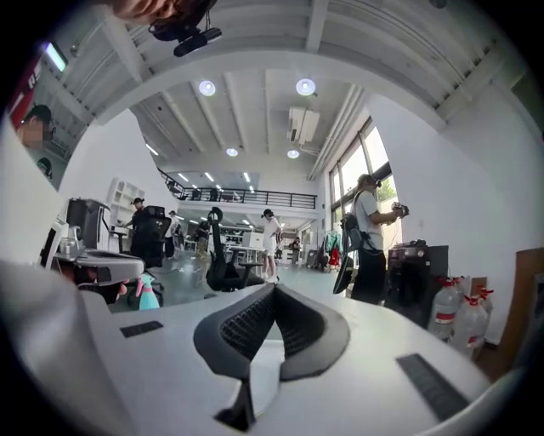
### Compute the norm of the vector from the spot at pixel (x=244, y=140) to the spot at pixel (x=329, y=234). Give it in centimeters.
around 625.5 cm

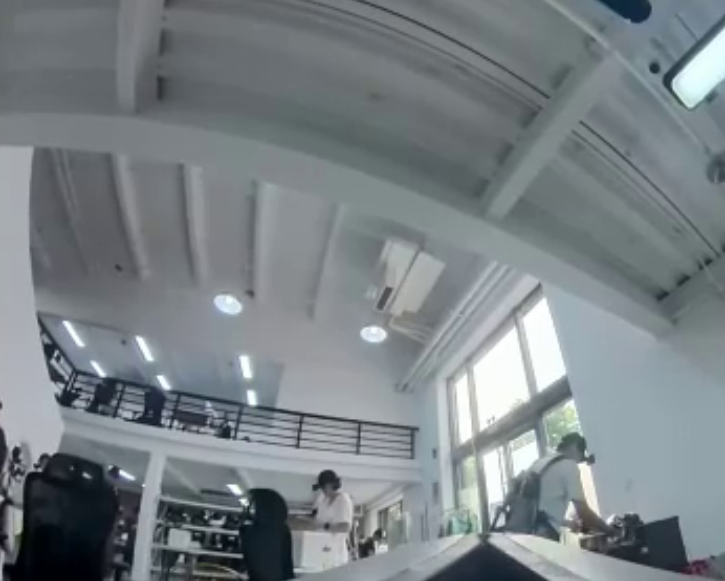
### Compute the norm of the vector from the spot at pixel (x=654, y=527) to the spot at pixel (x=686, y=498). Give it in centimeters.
around 71.2 cm

